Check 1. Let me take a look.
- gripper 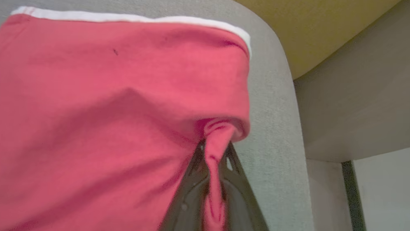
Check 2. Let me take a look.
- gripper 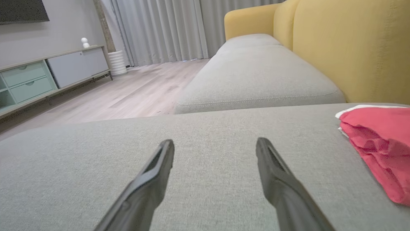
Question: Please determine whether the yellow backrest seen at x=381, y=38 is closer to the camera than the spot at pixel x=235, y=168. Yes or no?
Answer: no

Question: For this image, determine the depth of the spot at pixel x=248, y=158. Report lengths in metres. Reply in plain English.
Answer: The range from the camera to the spot at pixel x=248, y=158 is 0.279 metres.

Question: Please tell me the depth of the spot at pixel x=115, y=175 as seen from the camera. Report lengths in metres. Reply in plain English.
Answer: The spot at pixel x=115, y=175 sits 0.290 metres from the camera.

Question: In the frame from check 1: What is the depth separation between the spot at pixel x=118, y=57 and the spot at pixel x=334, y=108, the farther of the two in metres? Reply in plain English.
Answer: The spot at pixel x=334, y=108 is farther from the camera than the spot at pixel x=118, y=57 by 0.328 metres.

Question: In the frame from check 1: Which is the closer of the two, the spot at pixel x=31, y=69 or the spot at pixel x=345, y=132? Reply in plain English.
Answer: Of the spot at pixel x=345, y=132 and the spot at pixel x=31, y=69, the one nearer the lens is the spot at pixel x=31, y=69.

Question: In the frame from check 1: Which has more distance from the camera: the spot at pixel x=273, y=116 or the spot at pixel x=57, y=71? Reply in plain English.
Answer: Measured from the camera, the farther of the spot at pixel x=57, y=71 and the spot at pixel x=273, y=116 is the spot at pixel x=273, y=116.

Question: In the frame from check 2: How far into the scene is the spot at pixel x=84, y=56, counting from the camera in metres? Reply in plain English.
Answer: The camera is separated from the spot at pixel x=84, y=56 by 2.643 metres.

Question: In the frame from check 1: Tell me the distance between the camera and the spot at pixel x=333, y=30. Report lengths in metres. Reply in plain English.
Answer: The spot at pixel x=333, y=30 sits 0.408 metres from the camera.

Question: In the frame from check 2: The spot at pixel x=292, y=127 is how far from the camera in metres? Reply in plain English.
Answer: The spot at pixel x=292, y=127 sits 0.342 metres from the camera.

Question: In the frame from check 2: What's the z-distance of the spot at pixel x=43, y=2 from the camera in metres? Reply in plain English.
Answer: The estimated depth of the spot at pixel x=43, y=2 from the camera is 2.527 metres.

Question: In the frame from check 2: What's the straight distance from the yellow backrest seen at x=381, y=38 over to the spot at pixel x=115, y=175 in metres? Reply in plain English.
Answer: The straight-line distance between the yellow backrest seen at x=381, y=38 and the spot at pixel x=115, y=175 is 0.659 metres.

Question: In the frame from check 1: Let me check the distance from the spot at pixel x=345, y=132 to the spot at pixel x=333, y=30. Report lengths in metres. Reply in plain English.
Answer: The direct distance between the spot at pixel x=345, y=132 and the spot at pixel x=333, y=30 works out to 0.231 metres.

